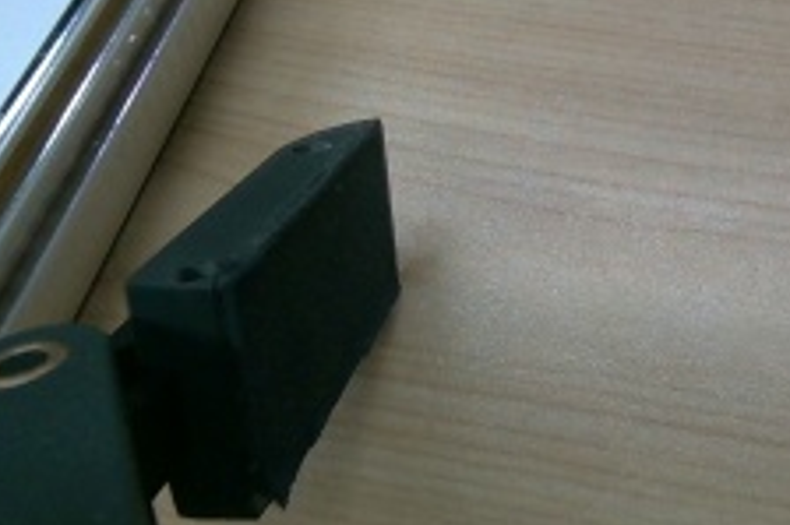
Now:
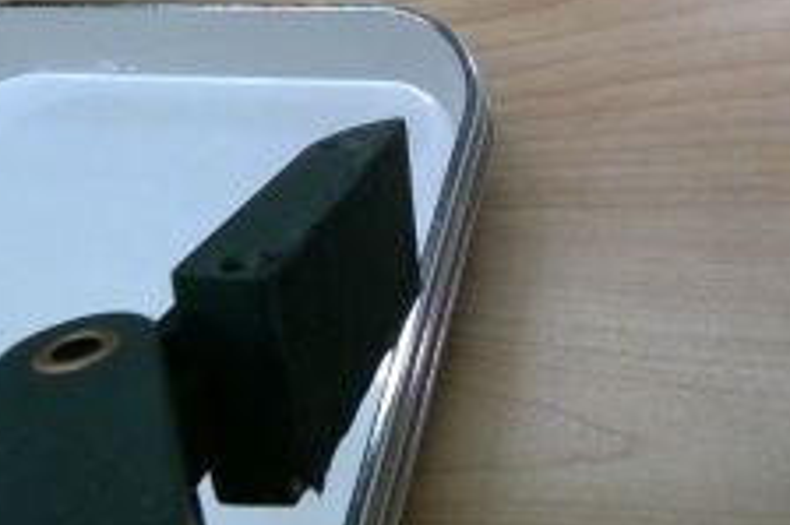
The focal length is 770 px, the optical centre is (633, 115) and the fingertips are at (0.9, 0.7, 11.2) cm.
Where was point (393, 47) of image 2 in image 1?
out of view
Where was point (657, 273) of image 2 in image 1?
[489, 55]
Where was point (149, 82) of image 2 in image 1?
out of view
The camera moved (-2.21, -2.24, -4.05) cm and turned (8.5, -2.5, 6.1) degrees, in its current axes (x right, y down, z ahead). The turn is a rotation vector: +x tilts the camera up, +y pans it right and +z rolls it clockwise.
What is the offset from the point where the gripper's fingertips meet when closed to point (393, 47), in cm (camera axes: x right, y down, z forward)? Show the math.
Same point in image 1: out of view, so can't triangulate
Depth by eye ~ 17.5 cm
Right of the camera = (x - centre x) * depth / focal length = (393 - 633) * 17.5 / 770 = -5.5 cm
Down from the camera = (y - centre y) * depth / focal length = (47 - 115) * 17.5 / 770 = -1.5 cm
Offset = (right, down, depth) - fingertips = (-5.5, -1.5, 17.5) - (0.9, 0.7, 11.2) = (-6.4, -2.2, 6.3) cm
Is that point where the fingertips would close? no
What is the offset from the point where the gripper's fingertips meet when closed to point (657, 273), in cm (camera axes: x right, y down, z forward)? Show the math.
Same point in image 1: (489, 55)
Lens distortion: small
With the camera's turn undone = (489, 55) rotated by (-8.5, 2.5, -6.1) degrees = (524, 183)
Shift in x = 524 - 657 = -133 px
Pixels from centre = 524 - 633 = -109 px
Depth = (focal length * move right - pixels from centre * move ahead) / shift = (770 * (-2.21) - (-109) * (-4.05)) / (-133) = (-1701.7 - 441.45) / (-133) = -2143.15 / (-133) = 16.1 cm
Right of the camera = (x - centre x) * depth / focal length = (657 - 633) * 16.1 / 770 = 0.5 cm
Down from the camera = (y - centre y) * depth / focal length = (273 - 115) * 16.1 / 770 = 3.3 cm
Offset = (right, down, depth) - fingertips = (0.5, 3.3, 16.1) - (0.9, 0.7, 11.2) = (-0.4, 2.6, 4.9) cm
Is that point where the fingertips would close? no
